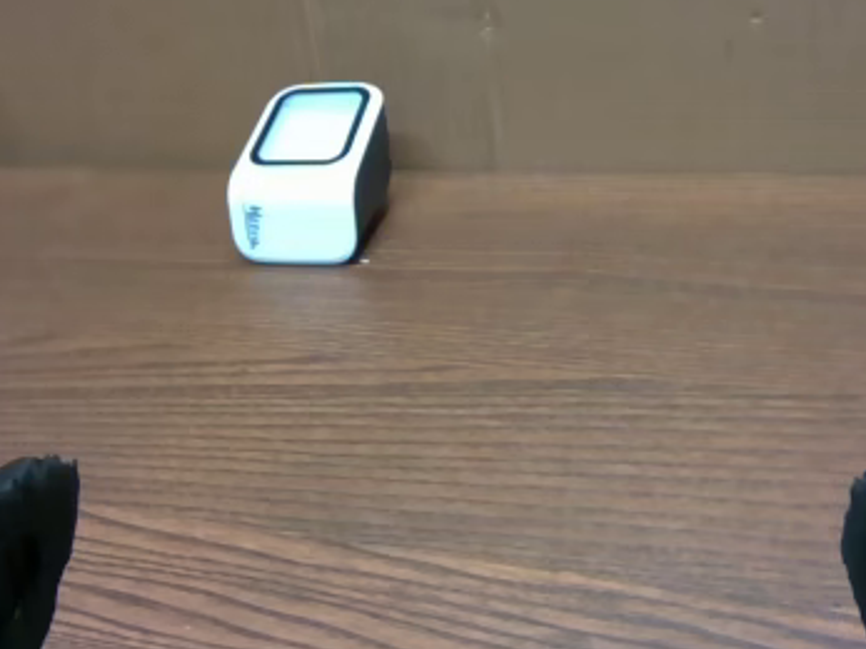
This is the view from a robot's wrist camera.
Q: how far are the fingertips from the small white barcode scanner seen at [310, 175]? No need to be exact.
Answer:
17 inches in a straight line.
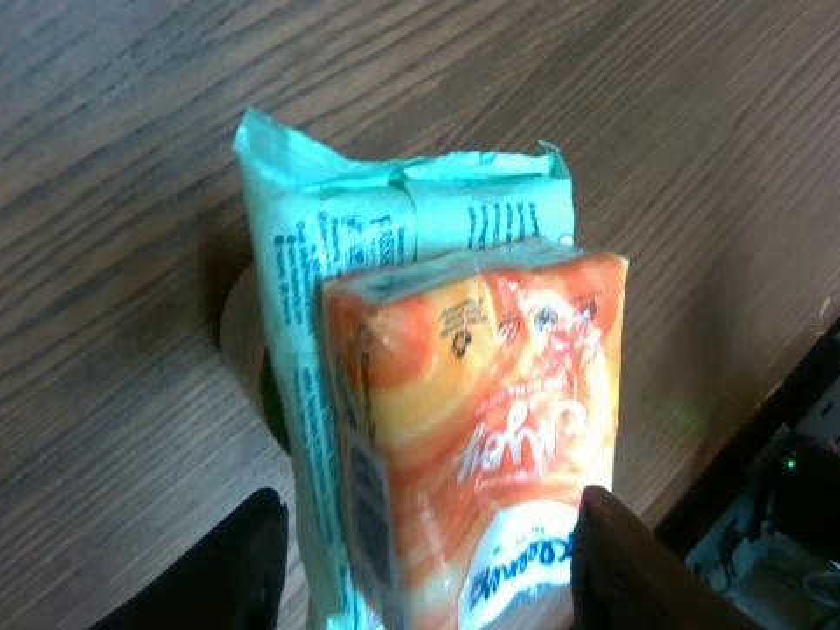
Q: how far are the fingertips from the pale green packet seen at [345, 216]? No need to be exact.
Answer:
2 inches in a straight line.
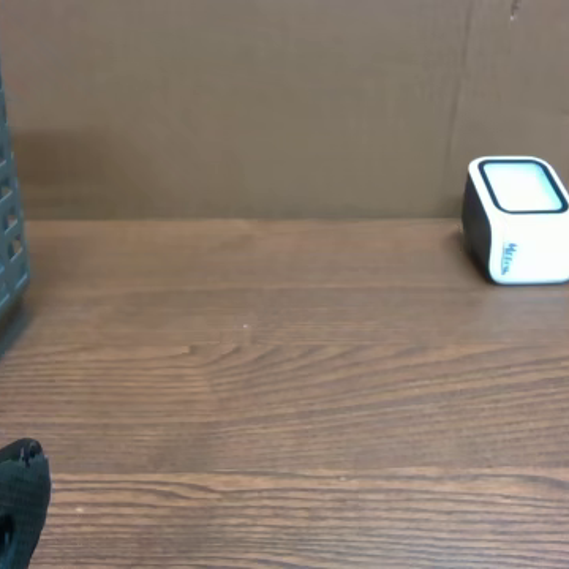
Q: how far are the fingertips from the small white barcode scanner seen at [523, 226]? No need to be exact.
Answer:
17 inches in a straight line.
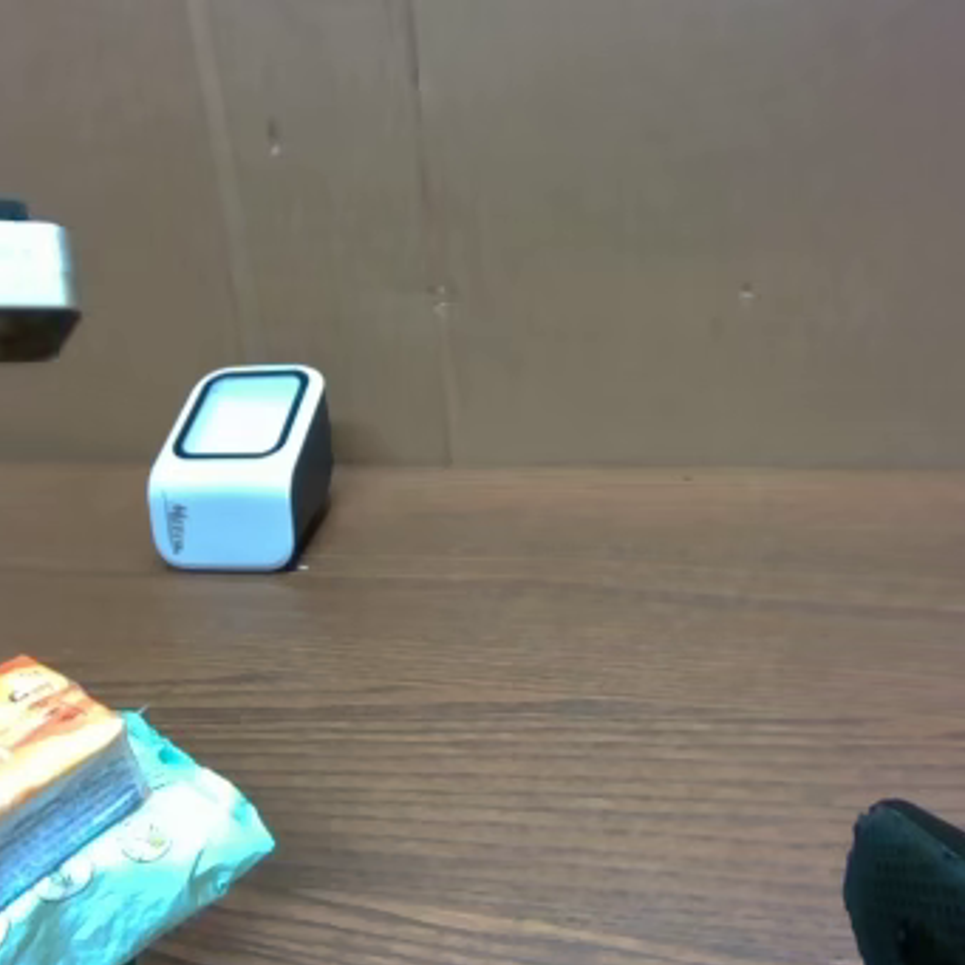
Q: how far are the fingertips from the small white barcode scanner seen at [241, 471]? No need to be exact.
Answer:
17 inches in a straight line.
